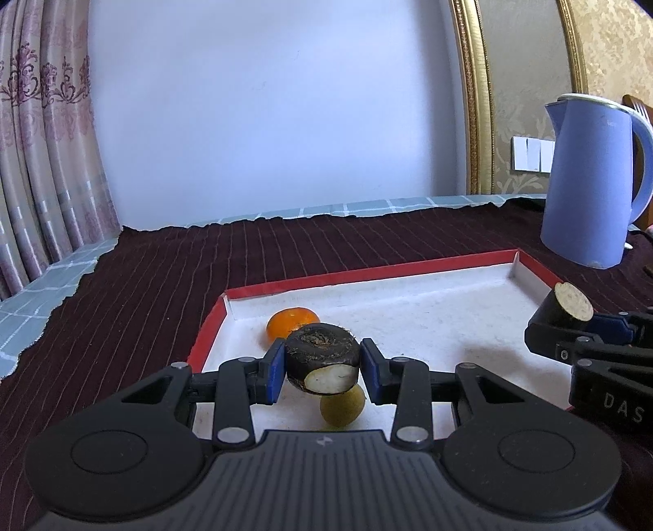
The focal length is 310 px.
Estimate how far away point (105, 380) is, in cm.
21.9
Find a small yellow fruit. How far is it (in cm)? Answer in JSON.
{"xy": [343, 408], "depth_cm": 16.9}
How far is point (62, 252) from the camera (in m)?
0.714
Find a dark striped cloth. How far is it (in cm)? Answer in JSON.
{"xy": [134, 316], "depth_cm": 31.7}
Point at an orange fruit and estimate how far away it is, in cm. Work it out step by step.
Pixel: (289, 320)
Edges: (267, 332), (310, 310)
Size in the image = sqrt((310 - 267)^2 + (332 - 310)^2) = 48 px
Actual size: about 3.9 cm
Depth = focal length * actual size / size in the image = 310 * 3.9 / 48 = 25.2 cm
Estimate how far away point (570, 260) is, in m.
0.320
